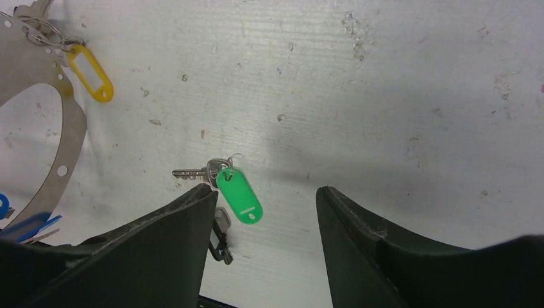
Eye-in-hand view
What is the projected distance from the fingertips to the yellow tag located at x=84, y=64 along the approach direction?
About 11.6 centimetres.
How far off are the gripper fingertips from the green tag located at x=233, y=185?
About 6.9 centimetres.
The yellow tag located at x=84, y=64, relative to the gripper: left side or right side?
Left.
